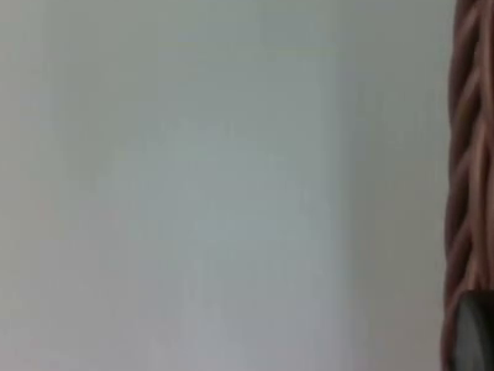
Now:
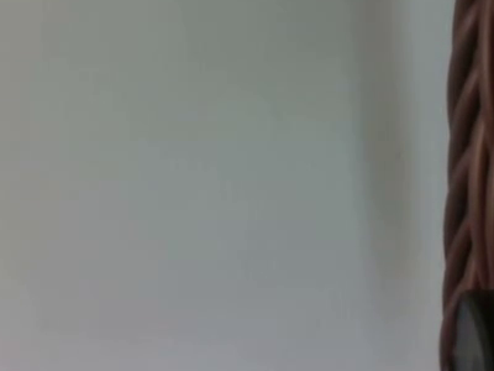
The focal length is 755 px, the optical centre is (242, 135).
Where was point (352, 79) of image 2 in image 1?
[244, 120]
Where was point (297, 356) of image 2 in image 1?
out of view
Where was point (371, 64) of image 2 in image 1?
[269, 98]
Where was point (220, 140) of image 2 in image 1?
[55, 221]
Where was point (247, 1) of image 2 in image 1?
[87, 20]
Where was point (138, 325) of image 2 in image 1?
out of view
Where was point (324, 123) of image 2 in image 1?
[207, 182]
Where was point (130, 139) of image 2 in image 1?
out of view
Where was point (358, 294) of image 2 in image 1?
out of view
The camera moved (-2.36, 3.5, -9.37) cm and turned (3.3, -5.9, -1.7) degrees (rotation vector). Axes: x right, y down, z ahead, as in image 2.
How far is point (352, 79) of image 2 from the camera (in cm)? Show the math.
Same point in image 1: (244, 120)
Lens distortion: small
Corrected for the turn = (244, 120) rotated by (-3.3, 5.9, 1.7) degrees = (322, 165)
Shift in y = 165 − 79 = 86 px
Pixels from centre = 165 − 135 = 30 px
Depth = (focal length × move down − pixels from centre × move ahead) ÷ shift = (755 × 3.5 − 30 × (-9.37)) ÷ 86 = (2642.5 − (-281.1)) ÷ 86 = 2923.6 ÷ 86 = 34.0 cm
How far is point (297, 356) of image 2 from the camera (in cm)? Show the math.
Same point in image 1: out of view, so can't triangulate
Depth ≈ 34.4 cm
